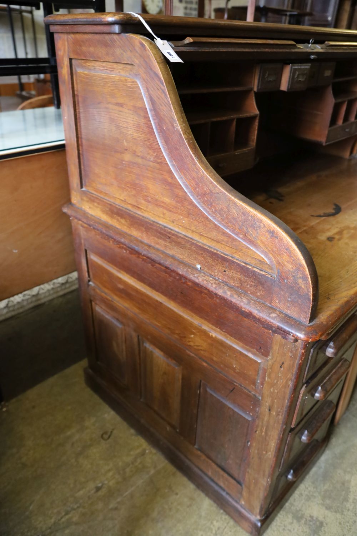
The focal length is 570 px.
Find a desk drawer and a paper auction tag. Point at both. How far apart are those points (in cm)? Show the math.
Desk drawer: pixel (311, 428), depth ~ 155.2 cm
Paper auction tag: pixel (160, 42), depth ~ 125.3 cm
Offset in the image plane ~ 101.6 cm
Depth offset = 155.2 - 125.3 = 29.9 cm
Straight-line distance = sqrt(offset in the image plane**2 + depth offset**2) = sqrt(101.6**2 + 29.9**2) = 105.9 cm
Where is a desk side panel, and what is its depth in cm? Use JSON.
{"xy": [167, 171], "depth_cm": 133.5}
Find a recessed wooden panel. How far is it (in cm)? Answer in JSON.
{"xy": [222, 430], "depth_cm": 158.2}
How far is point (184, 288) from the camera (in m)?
1.465
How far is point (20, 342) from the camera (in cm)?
206.2
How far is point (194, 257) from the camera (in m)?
1.377
